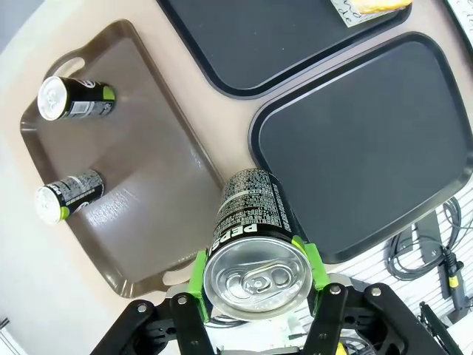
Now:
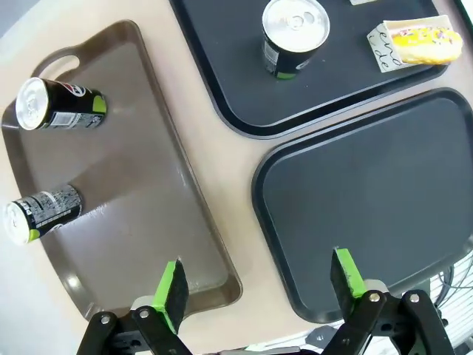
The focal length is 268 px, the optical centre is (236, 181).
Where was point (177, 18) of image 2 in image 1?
[163, 11]
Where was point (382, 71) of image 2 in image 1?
[348, 26]
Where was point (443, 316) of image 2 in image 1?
[458, 259]
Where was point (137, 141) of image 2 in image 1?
[145, 119]
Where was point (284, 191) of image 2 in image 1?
[278, 142]
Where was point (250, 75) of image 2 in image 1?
[233, 47]
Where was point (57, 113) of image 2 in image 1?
[75, 103]
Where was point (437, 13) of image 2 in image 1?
out of view
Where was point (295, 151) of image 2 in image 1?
[281, 106]
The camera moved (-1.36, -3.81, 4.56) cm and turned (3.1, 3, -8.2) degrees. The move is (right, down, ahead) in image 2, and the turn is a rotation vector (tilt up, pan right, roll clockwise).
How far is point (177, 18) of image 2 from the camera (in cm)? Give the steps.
In image 1: (163, 11)
Lens distortion: too large to triangulate
Depth ≈ 28.0 cm
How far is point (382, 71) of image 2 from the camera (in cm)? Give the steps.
In image 1: (348, 26)
Lens distortion: too large to triangulate
Depth ≈ 27.5 cm
